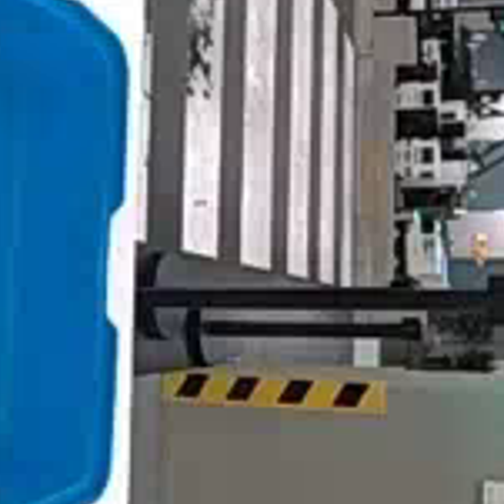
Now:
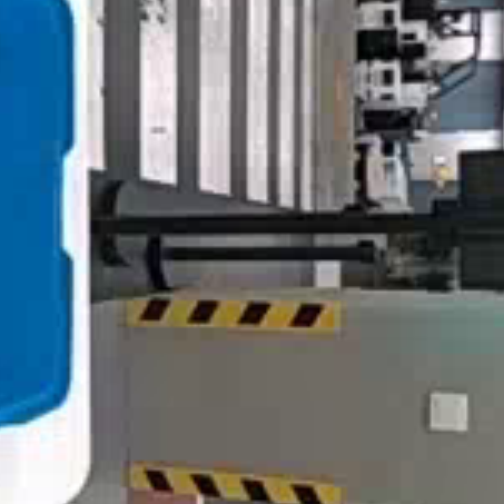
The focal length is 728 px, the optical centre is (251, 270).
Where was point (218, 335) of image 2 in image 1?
[258, 413]
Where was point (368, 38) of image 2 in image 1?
[408, 117]
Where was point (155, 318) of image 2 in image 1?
[192, 394]
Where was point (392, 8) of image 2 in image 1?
[431, 88]
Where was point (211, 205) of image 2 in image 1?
[252, 278]
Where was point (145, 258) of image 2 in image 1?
[184, 332]
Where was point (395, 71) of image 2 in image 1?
[434, 150]
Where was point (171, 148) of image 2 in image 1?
[213, 221]
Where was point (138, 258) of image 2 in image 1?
[177, 332]
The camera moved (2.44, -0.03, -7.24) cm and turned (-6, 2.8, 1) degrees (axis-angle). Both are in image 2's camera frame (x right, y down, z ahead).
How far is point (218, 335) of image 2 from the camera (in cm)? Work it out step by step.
Same point in image 1: (258, 413)
Lens distortion: small
Corrected for the turn = (258, 413) rotated by (6, -2.8, -1) degrees = (224, 335)
Disparity in x = 224 - 218 = 6 px, too small to triangulate
Depth by eye ≈ 261.4 cm
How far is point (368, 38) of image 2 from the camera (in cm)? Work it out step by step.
Same point in image 1: (408, 117)
Lens distortion: small
Corrected for the turn = (408, 117) rotated by (6, -2.8, -1) degrees = (372, 35)
Disparity in x = 372 - 368 = 4 px, too small to triangulate
Depth by eye ≈ 942.0 cm
